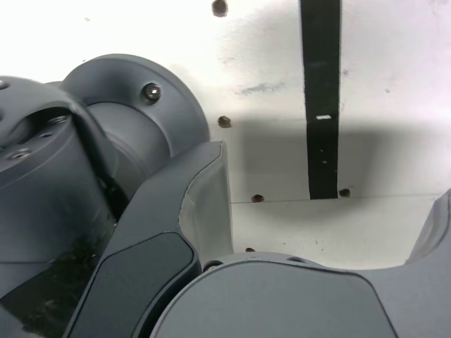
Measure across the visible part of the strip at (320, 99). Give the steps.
Physical size ≈ 2.0 cm
Endpoints: (305, 99), (339, 99)
Size in pixels = 339 - 305 = 34 px
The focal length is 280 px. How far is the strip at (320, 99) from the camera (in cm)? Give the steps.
Depth = focal length * physical size / size in pixels = 280 * 2.0 / 34 = 16.5 cm
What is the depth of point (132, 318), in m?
0.057
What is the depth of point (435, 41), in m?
0.138
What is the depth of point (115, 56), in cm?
16.2
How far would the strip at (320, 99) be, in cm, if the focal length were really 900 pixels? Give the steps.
Depth = focal length * physical size / size in pixels = 900 * 2.0 / 34 = 52.9 cm
